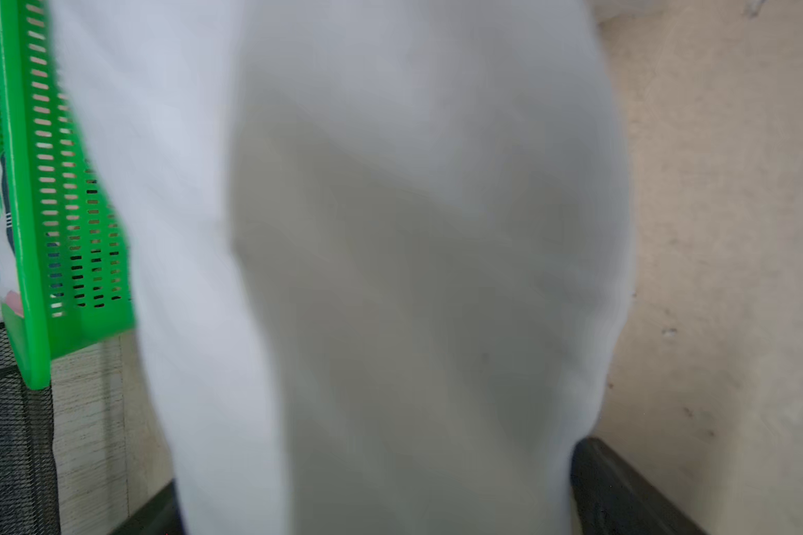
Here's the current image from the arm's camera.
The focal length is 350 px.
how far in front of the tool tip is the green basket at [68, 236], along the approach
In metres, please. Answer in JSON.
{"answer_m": 0.169}
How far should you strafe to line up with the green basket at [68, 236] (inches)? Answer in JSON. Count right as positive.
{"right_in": -10.0}
